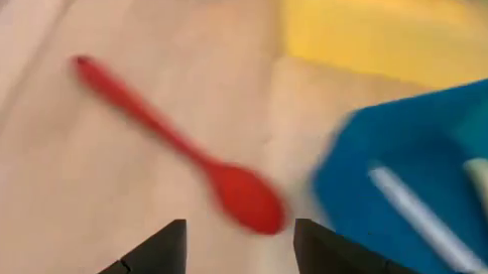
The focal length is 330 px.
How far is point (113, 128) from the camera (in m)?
0.239
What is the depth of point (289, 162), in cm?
25.4
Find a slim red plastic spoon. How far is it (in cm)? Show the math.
Pixel: (175, 143)
Edges: (81, 55), (283, 228)
Span in the image = √((283 − 81)² + (228 − 55)²) = 266 px
True span ≈ 19.9 cm
Depth = focal length × true span ÷ span in the image = 330 × 19.9 ÷ 266 = 24.7 cm
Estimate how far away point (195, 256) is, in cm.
21.4
